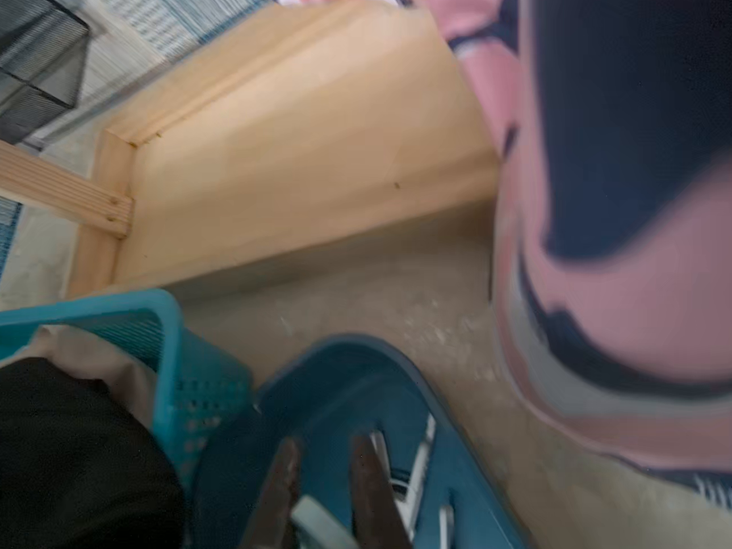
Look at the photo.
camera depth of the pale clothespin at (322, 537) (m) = 0.071
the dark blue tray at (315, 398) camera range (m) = 0.248
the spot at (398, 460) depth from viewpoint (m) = 0.238
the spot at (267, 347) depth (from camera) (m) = 0.308
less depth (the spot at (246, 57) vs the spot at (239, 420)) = spot at (239, 420)
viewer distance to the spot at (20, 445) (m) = 0.199
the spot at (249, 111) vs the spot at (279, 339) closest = spot at (279, 339)
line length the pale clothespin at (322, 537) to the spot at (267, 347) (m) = 0.248
